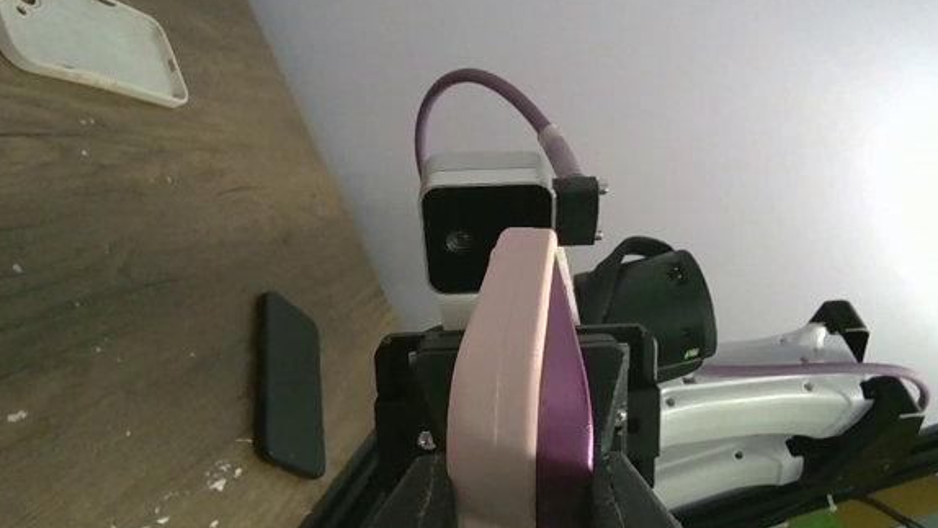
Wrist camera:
Straight-line distance from the fingertips of the gripper to the pink phone case near x=497, y=401: greater than 1.5 inches?
[1] Yes [2] No

2

Please state how far the pink phone case near x=497, y=401 has to travel left/right, up/down and forward/back, in directions relative to the camera, to get to the purple phone near x=566, y=409. [inches]

right 0.4 inches, down 0.1 inches, forward 0.1 inches

